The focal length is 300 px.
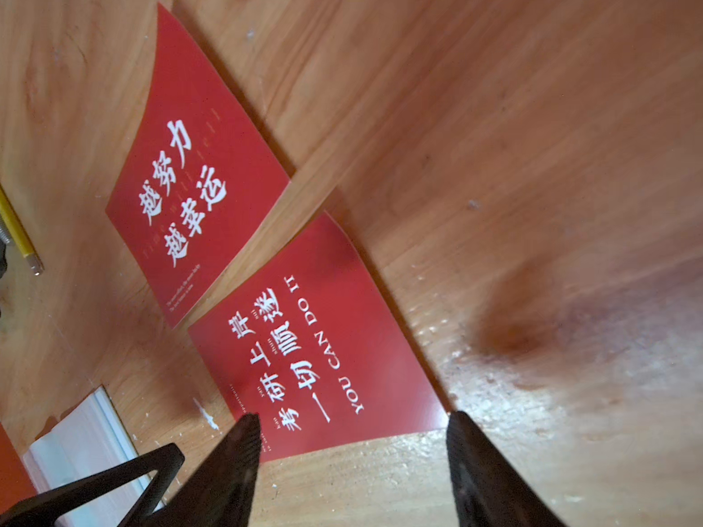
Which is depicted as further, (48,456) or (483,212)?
(48,456)

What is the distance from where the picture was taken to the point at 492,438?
0.114m

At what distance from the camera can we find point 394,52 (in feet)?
0.318

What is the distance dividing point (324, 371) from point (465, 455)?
0.255 ft

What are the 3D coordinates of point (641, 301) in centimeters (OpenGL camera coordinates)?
(8.0, -1.0, -8.2)

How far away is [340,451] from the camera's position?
0.156 meters

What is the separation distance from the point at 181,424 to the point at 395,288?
218 mm

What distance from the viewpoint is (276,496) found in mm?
195

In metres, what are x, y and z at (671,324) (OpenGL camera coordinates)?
(0.086, -0.015, -0.080)

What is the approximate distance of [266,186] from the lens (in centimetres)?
13.6

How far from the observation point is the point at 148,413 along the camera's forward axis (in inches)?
10.25

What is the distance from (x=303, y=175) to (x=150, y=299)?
0.525 feet

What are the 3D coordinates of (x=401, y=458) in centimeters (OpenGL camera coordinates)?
(2.3, -8.2, -13.8)

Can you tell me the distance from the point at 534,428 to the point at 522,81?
0.105 meters

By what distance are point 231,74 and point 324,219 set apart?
0.239ft

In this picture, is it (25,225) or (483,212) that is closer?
(483,212)

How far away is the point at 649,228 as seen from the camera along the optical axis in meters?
0.078

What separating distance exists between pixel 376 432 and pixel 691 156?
0.138 m

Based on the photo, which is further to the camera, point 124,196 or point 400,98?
point 124,196

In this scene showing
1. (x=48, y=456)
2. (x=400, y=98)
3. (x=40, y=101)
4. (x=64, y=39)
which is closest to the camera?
(x=400, y=98)

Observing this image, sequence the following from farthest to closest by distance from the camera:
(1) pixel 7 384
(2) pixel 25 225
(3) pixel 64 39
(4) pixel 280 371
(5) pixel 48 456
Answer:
(1) pixel 7 384 → (5) pixel 48 456 → (2) pixel 25 225 → (3) pixel 64 39 → (4) pixel 280 371

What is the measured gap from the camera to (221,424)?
0.206 m

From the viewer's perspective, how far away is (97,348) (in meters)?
0.282
